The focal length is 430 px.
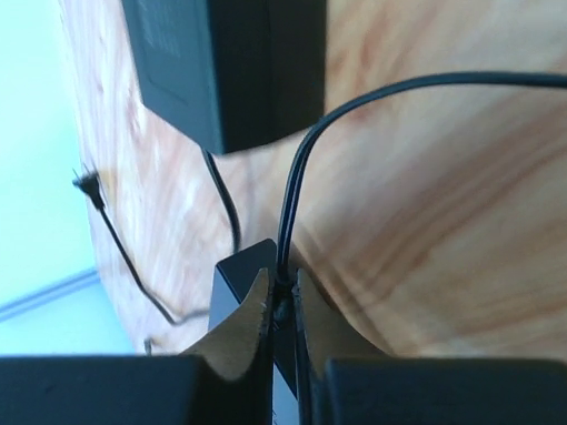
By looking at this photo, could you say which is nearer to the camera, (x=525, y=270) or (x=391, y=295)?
(x=525, y=270)

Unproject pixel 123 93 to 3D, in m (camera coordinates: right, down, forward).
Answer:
(-0.108, -0.081, 0.295)

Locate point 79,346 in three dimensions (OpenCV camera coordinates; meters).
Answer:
(-0.445, 0.294, 0.932)

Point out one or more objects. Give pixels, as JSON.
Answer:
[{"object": "thin black cord", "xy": [297, 171]}]

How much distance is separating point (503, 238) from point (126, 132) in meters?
0.293

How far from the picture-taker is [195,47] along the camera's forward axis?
0.335ft

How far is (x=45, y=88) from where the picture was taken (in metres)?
0.451

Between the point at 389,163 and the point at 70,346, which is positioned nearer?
the point at 389,163

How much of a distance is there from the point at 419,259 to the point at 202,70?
0.075 meters

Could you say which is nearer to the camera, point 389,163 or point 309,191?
point 389,163

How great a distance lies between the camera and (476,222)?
98 millimetres

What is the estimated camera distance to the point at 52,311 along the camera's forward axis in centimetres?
94.5

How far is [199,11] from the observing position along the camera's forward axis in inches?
3.78

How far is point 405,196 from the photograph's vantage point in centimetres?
11.3

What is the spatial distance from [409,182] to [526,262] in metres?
0.034

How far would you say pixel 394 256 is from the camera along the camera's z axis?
0.412 feet

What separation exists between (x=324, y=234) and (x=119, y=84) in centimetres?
21.5

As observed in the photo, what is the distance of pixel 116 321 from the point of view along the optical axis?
0.975 meters
